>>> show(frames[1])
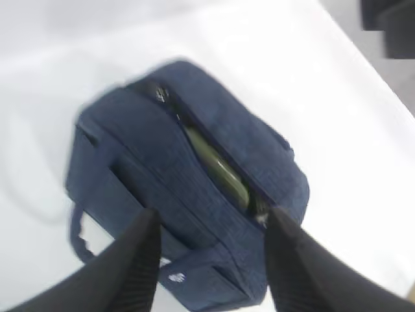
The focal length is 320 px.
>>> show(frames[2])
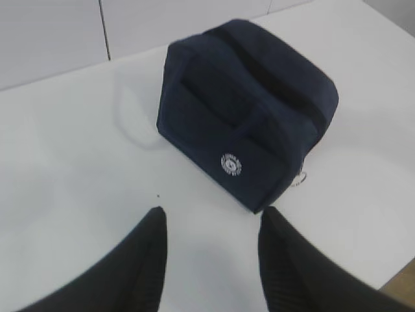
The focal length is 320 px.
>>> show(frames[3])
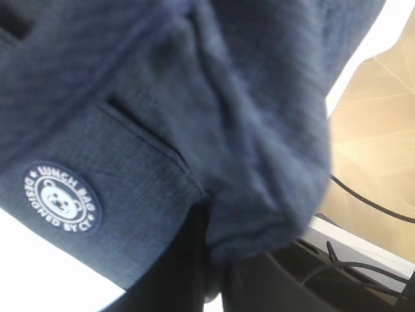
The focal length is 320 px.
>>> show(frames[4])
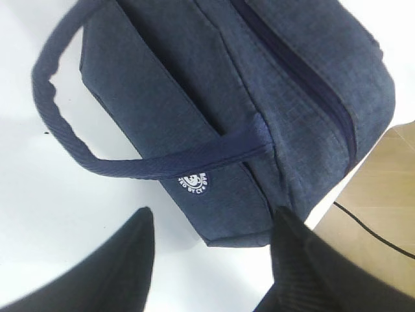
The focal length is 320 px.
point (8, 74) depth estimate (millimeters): 318
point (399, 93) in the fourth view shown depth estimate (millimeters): 458
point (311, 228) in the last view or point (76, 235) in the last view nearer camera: point (76, 235) in the last view
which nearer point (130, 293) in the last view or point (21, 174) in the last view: point (130, 293) in the last view
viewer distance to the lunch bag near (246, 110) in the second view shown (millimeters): 352
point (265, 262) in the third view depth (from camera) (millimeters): 80
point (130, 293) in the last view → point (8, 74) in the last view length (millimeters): 309
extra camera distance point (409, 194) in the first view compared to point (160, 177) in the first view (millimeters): 371
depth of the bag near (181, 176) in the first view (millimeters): 235
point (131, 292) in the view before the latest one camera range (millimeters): 67
